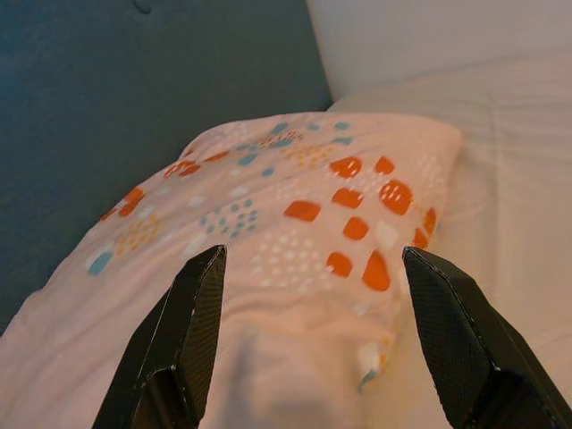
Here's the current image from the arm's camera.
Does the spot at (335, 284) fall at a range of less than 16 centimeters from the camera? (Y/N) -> N.
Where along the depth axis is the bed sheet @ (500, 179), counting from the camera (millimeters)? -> 445 millimeters.
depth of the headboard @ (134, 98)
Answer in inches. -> 17.3 inches.
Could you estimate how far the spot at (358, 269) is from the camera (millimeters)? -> 268 millimeters.
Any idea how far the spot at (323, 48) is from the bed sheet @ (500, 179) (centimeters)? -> 54.9 centimeters.
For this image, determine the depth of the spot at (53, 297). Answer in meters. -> 0.324 meters.
